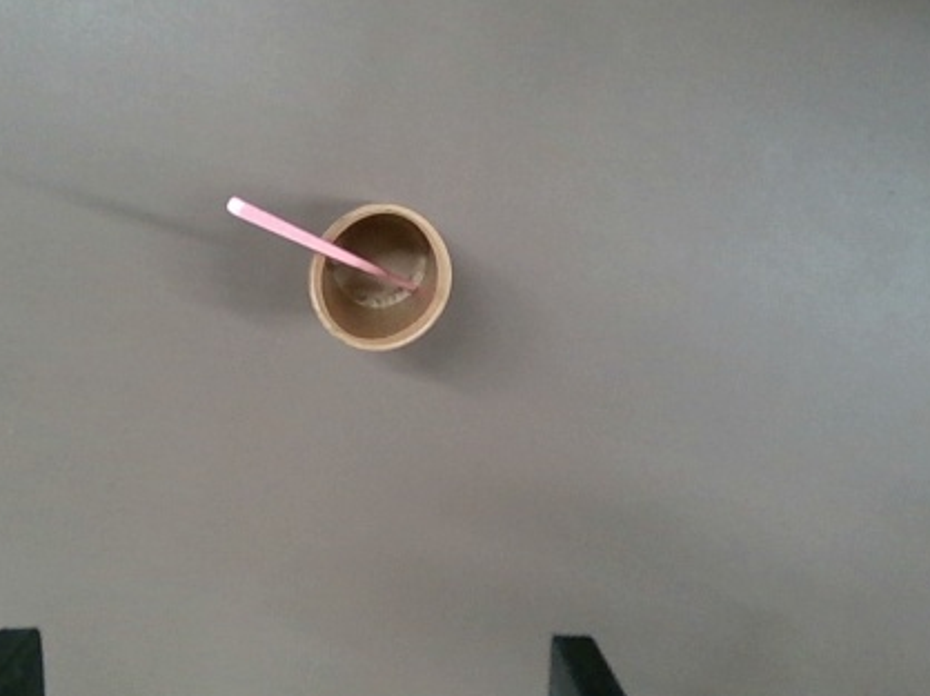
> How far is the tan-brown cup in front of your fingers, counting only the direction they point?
441 millimeters.
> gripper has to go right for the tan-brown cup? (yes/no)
Yes.
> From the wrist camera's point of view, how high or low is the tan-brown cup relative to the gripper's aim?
38 millimeters up.
